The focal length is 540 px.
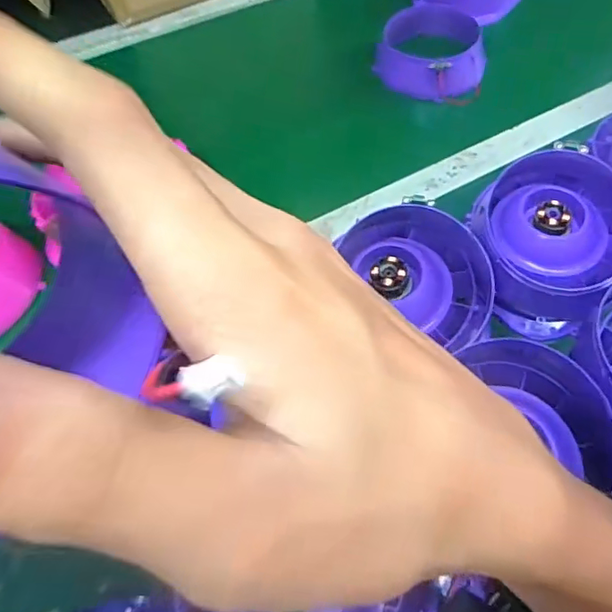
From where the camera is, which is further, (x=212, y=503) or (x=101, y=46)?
(x=101, y=46)

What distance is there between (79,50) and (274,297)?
0.735m

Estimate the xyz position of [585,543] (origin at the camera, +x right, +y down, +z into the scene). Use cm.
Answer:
(8.0, 6.6, 15.0)

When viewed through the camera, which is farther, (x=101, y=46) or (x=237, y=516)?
(x=101, y=46)

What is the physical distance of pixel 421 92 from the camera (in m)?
0.574

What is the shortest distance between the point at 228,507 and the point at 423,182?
0.459 metres

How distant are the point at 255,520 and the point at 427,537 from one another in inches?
1.67

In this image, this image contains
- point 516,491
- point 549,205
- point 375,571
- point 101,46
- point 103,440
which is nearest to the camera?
point 103,440

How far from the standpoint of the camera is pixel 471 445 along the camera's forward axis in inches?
5.04

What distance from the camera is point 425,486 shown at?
4.66 inches

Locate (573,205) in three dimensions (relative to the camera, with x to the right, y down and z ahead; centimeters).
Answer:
(21.5, -8.0, 39.0)

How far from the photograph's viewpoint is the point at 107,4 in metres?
0.695

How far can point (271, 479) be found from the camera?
0.099 meters

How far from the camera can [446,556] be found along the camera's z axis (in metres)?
0.123

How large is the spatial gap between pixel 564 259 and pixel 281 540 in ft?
1.212

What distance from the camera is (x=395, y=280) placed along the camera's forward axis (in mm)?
385

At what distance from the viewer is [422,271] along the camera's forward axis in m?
0.385

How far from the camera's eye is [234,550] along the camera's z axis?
0.311 ft

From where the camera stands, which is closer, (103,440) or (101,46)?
(103,440)

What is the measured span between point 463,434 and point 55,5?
75.7cm

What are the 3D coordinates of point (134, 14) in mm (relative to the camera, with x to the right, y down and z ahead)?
(-220, -389, 713)

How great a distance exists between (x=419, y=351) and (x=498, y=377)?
26.4 cm

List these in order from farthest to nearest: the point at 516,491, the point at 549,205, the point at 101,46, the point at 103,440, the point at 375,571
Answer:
1. the point at 101,46
2. the point at 549,205
3. the point at 516,491
4. the point at 375,571
5. the point at 103,440
